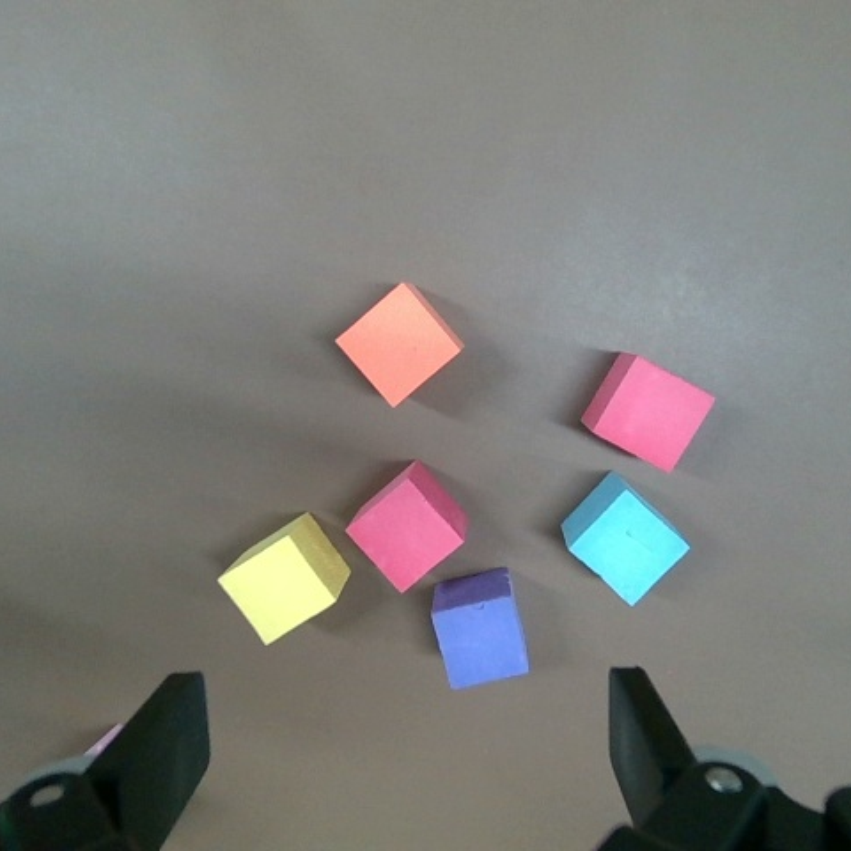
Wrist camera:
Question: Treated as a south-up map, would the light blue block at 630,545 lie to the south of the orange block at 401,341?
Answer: no

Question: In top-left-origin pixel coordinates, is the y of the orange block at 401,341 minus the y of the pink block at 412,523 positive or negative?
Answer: negative

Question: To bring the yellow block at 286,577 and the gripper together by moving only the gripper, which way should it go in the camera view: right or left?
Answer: left

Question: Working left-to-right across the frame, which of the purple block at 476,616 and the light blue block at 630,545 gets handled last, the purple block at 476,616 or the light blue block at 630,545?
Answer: the light blue block

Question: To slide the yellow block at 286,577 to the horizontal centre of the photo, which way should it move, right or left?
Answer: right

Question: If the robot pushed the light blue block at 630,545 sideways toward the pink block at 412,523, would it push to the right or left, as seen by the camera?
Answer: left

